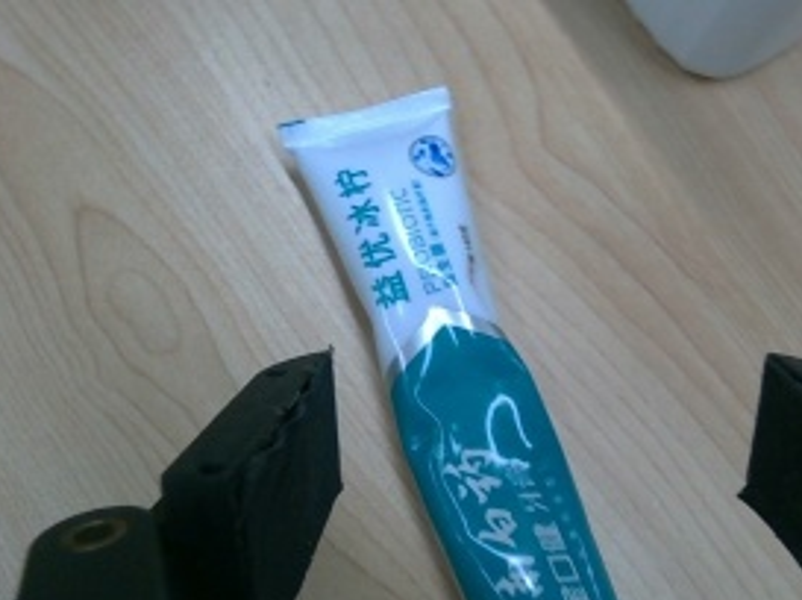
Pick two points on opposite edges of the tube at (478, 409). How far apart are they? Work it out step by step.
True size ~ 3.5 cm
Edge pixels: (400, 436), (536, 390)
Apparent size = sqrt((536 - 400)**2 + (436 - 390)**2) = 144 px
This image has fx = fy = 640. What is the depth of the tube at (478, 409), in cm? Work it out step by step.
Depth = focal length * true size / apparent size = 640 * 3.5 / 144 = 15.6 cm
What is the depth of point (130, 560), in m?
0.060
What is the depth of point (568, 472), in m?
0.159
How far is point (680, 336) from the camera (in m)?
0.185
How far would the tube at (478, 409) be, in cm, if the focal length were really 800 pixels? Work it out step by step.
Depth = focal length * true size / apparent size = 800 * 3.5 / 144 = 19.4 cm
